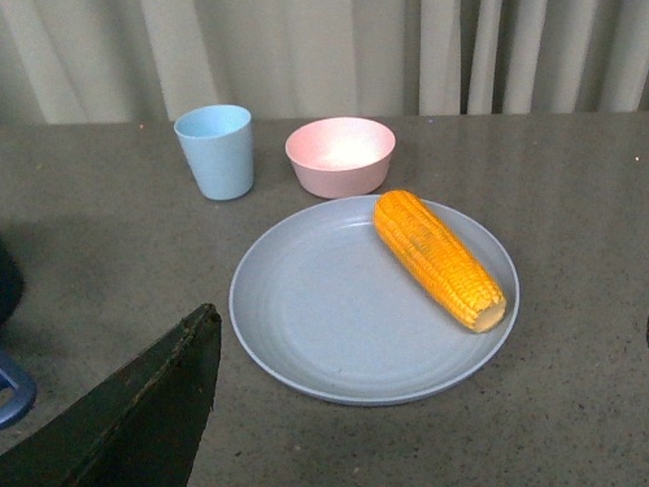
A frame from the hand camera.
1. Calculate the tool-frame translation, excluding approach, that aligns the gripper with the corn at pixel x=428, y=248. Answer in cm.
right: 2.3, down: 17.3
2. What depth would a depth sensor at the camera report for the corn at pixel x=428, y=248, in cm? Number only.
41.7
